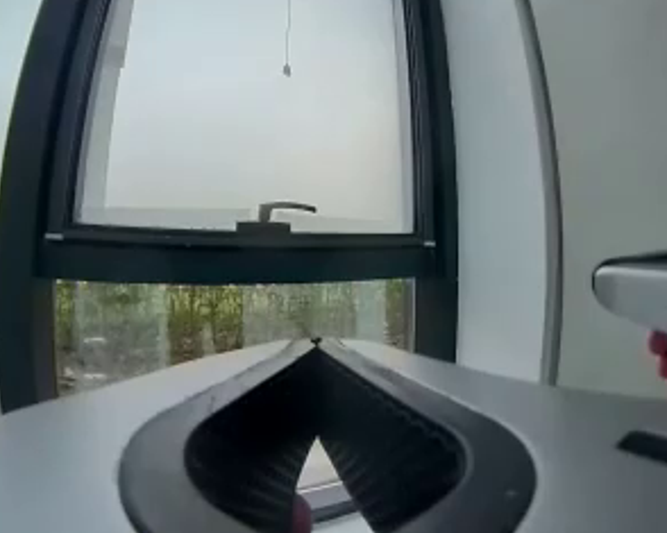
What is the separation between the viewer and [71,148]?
0.497 m

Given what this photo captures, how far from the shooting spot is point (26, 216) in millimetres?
456

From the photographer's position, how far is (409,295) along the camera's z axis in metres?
0.974

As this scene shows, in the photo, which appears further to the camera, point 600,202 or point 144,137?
point 144,137

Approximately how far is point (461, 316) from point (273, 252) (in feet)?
1.604

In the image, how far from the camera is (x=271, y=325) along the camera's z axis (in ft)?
2.700

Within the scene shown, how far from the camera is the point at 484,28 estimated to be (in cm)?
66.3

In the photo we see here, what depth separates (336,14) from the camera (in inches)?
30.01

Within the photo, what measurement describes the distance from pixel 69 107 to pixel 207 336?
1.829 ft

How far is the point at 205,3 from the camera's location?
2.020 feet

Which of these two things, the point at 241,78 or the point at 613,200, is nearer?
the point at 613,200

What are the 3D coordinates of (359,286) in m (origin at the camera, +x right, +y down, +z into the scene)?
(0.069, 0.055, 0.919)

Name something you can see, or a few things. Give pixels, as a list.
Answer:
- cord (286, 37)

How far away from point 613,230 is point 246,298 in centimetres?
73.2

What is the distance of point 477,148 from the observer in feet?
2.469

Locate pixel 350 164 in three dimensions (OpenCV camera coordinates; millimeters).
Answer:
(44, -250, 820)

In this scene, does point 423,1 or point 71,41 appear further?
point 423,1

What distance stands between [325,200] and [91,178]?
1.694 ft
